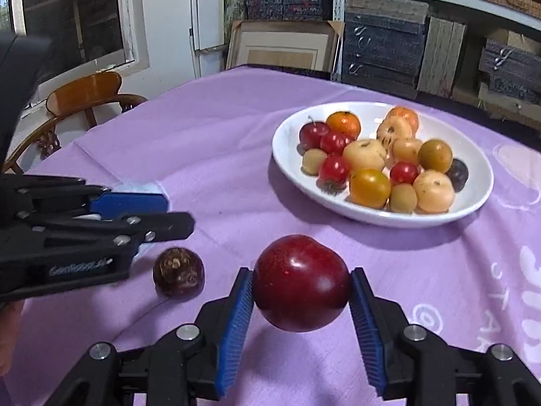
Q1. On the horizontal interval spanning the centers of the dark brown round fruit near 178,273 and the dark red plum, which end, right or left, is the dark red plum at?
A1. right

Q2. To stop the dark brown round fruit near 178,273 from being pushed sideways into the dark red plum, which side of the dark brown round fruit near 178,273 should a stopper go on, right or left, as the camera sees it?
A2. right

Q3. If you ran a tape measure from the lens to each object, which of the dark red plum or the dark brown round fruit near 178,273 would give the smaller reading?
A3. the dark red plum

Q4. Moving at the same steady speed straight from the camera, which could the gripper reach last, the dark red plum or the dark brown round fruit near 178,273?
A4. the dark brown round fruit

